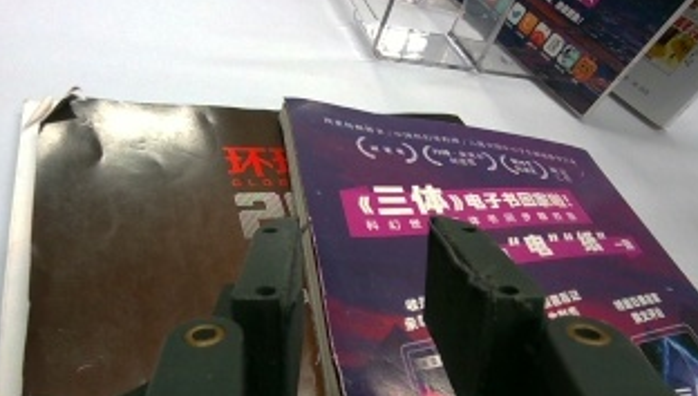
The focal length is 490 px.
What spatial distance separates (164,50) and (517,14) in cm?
25.0

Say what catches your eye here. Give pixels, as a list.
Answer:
- purple magazine (546,276)

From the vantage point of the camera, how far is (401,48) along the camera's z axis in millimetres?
331

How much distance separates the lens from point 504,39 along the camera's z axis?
0.37 m

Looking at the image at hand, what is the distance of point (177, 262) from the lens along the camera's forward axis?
15.6cm

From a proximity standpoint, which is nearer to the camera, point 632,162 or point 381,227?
point 381,227

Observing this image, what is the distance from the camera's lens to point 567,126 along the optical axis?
32.8cm

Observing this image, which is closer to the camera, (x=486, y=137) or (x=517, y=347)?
(x=517, y=347)

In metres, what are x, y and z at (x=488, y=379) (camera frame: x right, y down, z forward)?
(0.022, 0.029, 0.076)

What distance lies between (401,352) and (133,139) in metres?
0.13

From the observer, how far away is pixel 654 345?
0.627ft

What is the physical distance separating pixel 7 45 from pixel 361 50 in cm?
19.4

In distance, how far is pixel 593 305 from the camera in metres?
0.20

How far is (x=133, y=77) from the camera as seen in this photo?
227 mm

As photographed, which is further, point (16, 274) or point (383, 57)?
point (383, 57)

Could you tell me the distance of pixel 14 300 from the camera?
13.0 centimetres

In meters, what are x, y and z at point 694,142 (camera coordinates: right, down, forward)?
(0.258, -0.041, 0.375)

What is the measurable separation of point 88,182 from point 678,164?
1.173 feet
